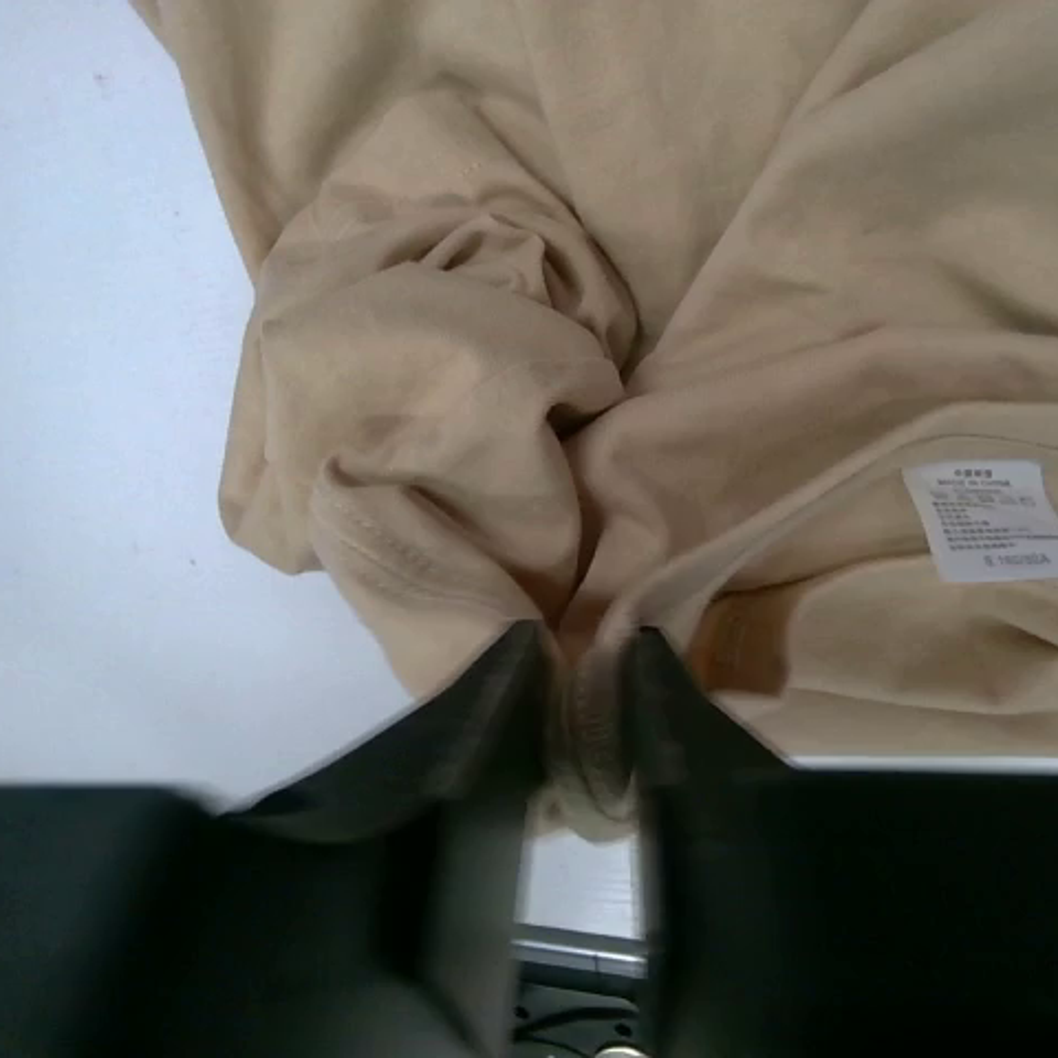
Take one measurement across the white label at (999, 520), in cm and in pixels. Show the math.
Actual size ~ 2.6 cm
Opposite edges: (996, 462), (1004, 580)
Apparent size = sqrt((1004 - 996)**2 + (580 - 462)**2) = 118 px
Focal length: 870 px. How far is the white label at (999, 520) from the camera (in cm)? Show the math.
Distance from the camera = focal length * actual size / apparent size = 870 * 2.6 / 118 = 19.2 cm
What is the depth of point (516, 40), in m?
0.18
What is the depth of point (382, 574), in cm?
16.7
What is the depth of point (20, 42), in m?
0.24
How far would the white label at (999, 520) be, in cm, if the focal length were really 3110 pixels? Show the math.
Distance from the camera = focal length * actual size / apparent size = 3110 * 2.6 / 118 = 68.5 cm
